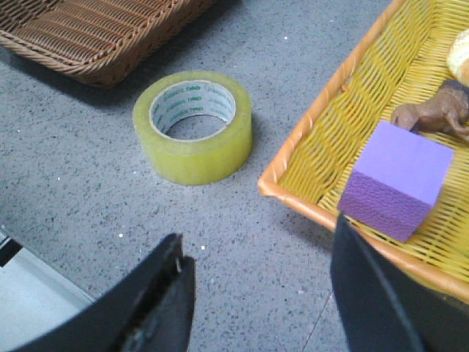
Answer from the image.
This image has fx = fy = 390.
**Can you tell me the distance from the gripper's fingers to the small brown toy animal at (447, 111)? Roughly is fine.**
around 32 centimetres

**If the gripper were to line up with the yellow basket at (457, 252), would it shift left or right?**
right

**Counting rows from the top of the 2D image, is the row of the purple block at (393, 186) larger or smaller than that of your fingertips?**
smaller

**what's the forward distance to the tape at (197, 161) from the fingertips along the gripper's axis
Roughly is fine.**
around 22 centimetres

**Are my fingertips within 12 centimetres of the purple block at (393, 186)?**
no

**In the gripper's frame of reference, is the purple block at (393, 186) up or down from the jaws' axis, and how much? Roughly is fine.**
down by 5 centimetres

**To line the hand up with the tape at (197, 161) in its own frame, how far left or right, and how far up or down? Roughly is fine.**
left by 5 centimetres, down by 6 centimetres

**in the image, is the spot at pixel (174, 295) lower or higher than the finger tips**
lower

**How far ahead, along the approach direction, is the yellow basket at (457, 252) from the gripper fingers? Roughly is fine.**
around 17 centimetres

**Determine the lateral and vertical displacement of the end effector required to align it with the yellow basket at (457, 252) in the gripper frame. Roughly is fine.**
right by 16 centimetres, down by 11 centimetres

